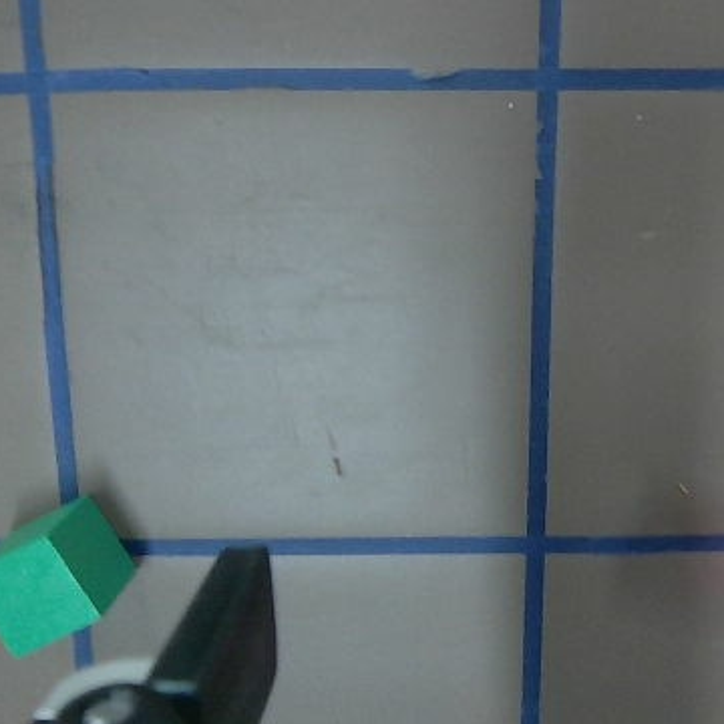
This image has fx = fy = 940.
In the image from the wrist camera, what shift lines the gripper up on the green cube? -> 8.7 inches to the left and 5.1 inches down.
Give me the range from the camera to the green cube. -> 17.2 inches.
